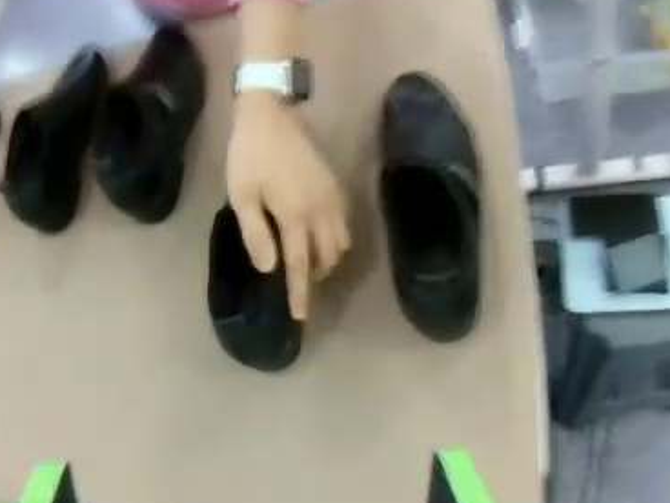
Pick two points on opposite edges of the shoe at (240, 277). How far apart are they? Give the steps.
Real span ≈ 14.8 cm
Opposite edges: (217, 211), (273, 371)
Span in pixels = √((273 - 217)² + (371 - 211)²) = 170 px
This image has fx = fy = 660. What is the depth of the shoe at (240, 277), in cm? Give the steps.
Distance = focal length × real span / span in pixels = 660 × 14.8 / 170 = 57.5 cm
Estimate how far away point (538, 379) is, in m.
0.50
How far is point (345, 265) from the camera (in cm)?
61.0
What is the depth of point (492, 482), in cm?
48.6
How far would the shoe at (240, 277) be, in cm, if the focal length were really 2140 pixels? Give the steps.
Distance = focal length × real span / span in pixels = 2140 × 14.8 / 170 = 186.3 cm
